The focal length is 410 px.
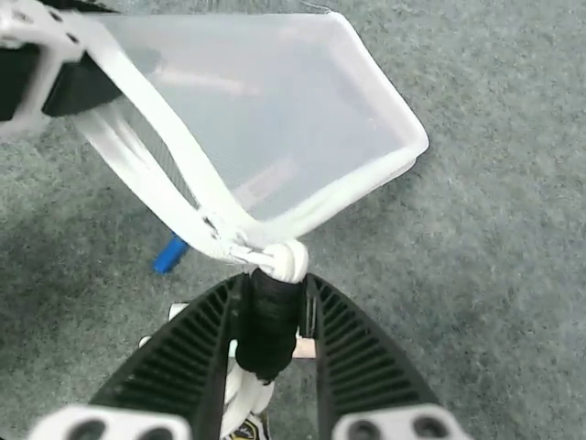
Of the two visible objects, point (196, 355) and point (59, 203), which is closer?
point (196, 355)

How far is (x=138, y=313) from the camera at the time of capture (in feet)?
0.863

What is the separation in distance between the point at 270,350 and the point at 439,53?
0.945ft

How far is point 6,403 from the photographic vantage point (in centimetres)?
24.5

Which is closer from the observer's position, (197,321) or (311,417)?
(197,321)

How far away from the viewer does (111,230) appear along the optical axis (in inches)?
10.77

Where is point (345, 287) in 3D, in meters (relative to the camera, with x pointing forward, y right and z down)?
(0.277, 0.030, 0.045)

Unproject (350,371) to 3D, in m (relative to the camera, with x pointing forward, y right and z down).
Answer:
(0.093, 0.011, 0.034)

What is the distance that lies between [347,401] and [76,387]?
23.0 centimetres

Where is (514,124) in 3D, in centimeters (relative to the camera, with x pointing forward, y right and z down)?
(31.7, 16.3, -7.4)

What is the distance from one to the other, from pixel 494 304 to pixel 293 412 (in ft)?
0.499

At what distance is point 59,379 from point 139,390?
21.3 cm

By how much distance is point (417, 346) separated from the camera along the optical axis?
0.272 metres

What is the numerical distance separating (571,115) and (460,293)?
172 mm

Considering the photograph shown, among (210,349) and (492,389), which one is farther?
(492,389)

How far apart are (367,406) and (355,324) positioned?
2.8 centimetres

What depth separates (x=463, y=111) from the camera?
0.317 m

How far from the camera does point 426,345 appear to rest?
273mm

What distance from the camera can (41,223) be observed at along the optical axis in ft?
0.890

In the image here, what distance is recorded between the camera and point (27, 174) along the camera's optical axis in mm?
278

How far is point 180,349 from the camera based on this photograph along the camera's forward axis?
0.096 metres
